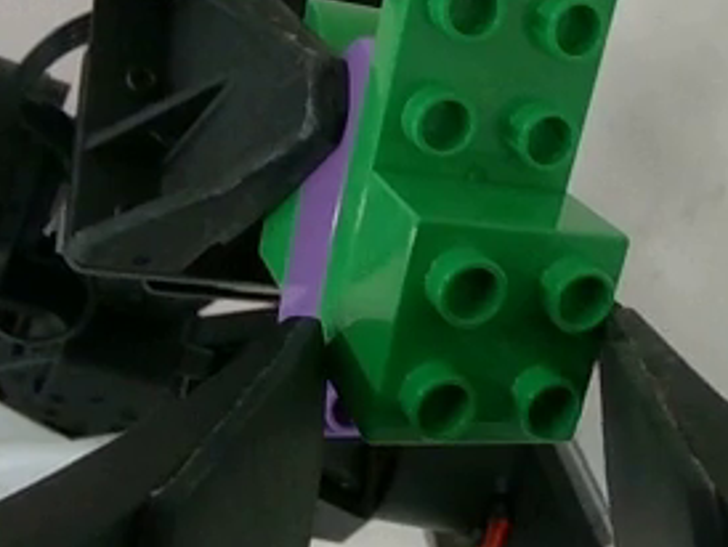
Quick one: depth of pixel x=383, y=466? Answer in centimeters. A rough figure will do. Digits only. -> 45
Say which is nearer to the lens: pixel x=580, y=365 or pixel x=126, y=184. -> pixel x=580, y=365
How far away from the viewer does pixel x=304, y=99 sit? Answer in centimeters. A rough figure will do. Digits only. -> 16
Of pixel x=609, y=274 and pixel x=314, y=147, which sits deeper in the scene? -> pixel x=314, y=147
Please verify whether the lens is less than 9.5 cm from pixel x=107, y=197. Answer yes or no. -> no
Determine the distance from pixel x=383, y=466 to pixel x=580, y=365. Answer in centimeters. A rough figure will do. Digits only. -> 31
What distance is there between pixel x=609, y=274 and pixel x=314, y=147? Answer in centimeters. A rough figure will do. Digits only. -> 5
